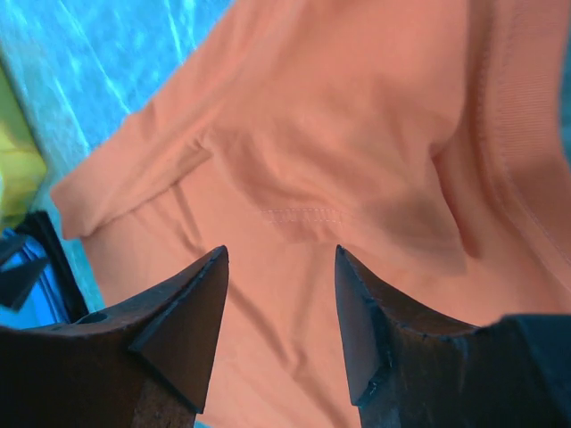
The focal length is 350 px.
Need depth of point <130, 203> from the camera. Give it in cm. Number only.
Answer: 38.3
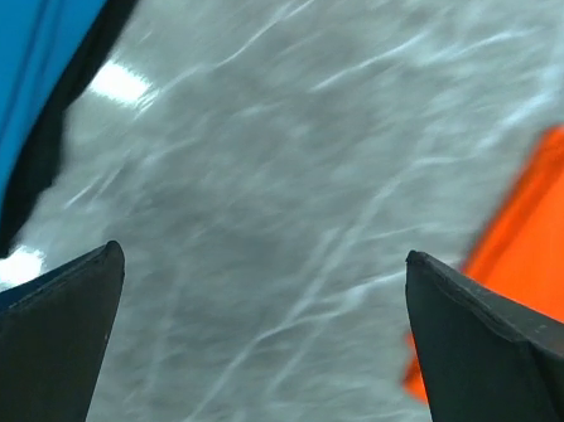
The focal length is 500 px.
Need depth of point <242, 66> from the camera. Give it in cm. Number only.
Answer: 26.9
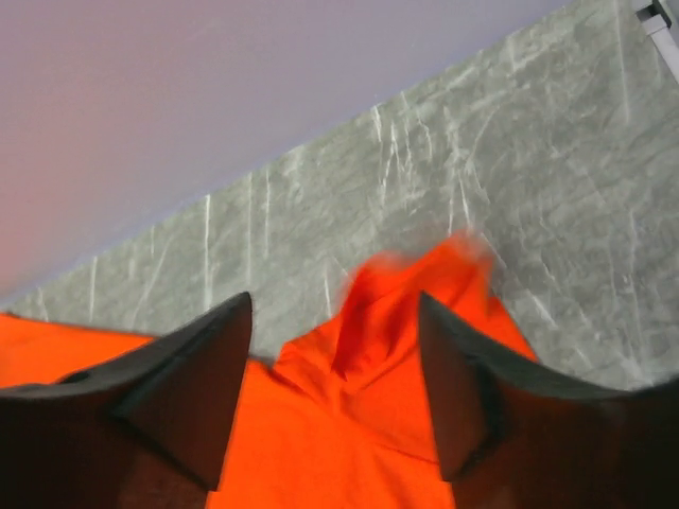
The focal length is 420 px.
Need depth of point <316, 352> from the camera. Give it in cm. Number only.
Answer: 29.6
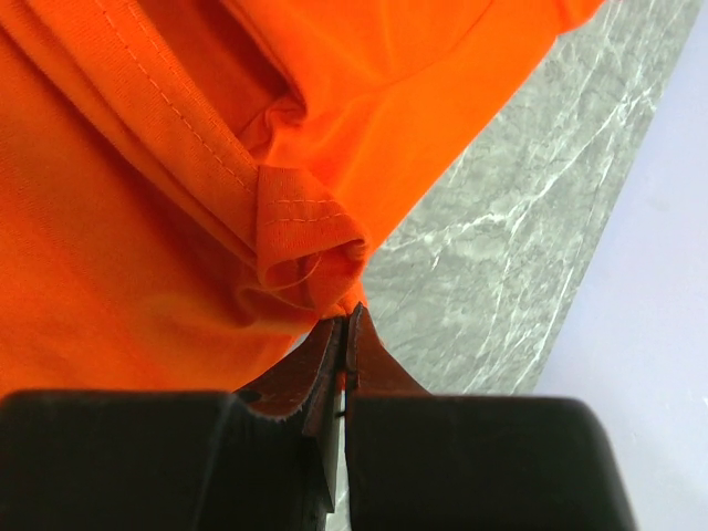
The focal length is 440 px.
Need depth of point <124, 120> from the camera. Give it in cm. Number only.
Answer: 11.1
